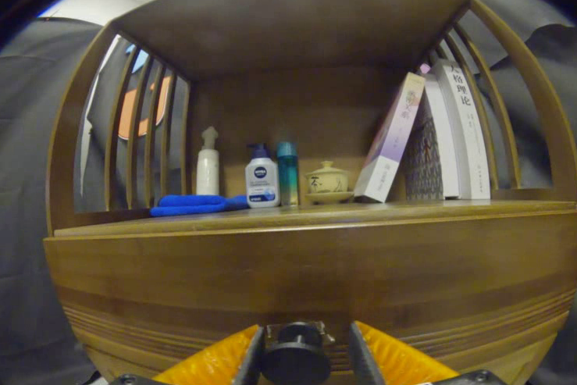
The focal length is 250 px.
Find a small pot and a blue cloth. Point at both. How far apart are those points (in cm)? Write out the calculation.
Small pot: pixel (325, 180), depth: about 40.6 cm
Blue cloth: pixel (176, 205), depth: about 35.7 cm
Difference in the image plane: about 24.1 cm
Depth difference = 40.6 - 35.7 = 4.9 cm
Total distance = sqrt(difference in the image plane^2 + depth difference^2) = sqrt(24.1^2 + 4.9^2) = 24.6 cm
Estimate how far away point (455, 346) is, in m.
0.140
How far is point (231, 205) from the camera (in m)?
0.374
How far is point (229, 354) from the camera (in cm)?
10.7
